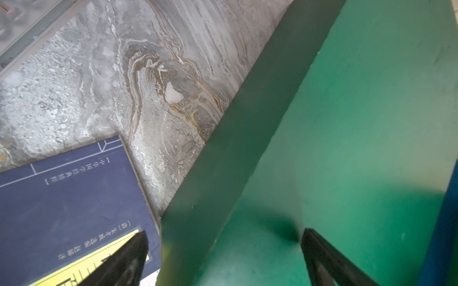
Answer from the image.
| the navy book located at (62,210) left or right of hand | left |
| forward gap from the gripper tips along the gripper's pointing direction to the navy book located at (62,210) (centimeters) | 3.8 |
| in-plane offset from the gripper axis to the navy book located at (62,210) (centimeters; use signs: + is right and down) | (-14.1, 2.1) |
